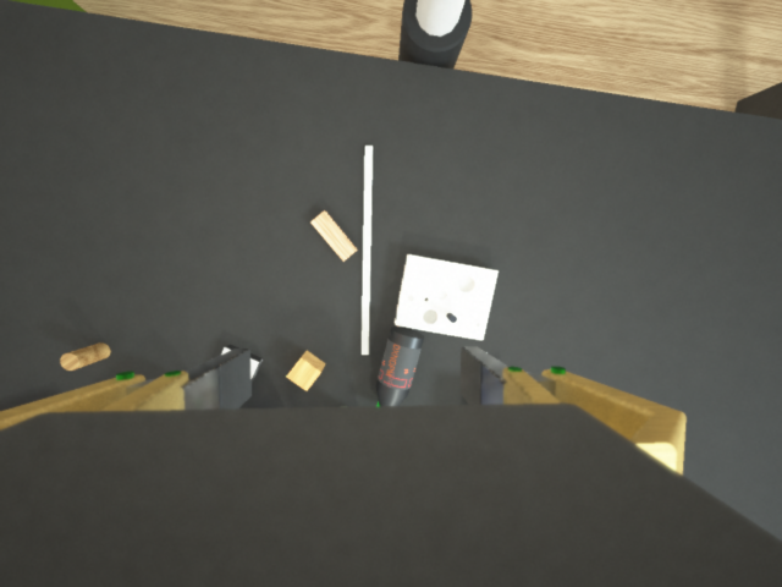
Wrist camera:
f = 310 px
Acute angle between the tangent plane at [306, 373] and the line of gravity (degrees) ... 90
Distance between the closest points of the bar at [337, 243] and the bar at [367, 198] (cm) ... 0.9
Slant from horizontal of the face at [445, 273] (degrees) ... 0
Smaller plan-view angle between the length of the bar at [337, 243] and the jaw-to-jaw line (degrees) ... 51
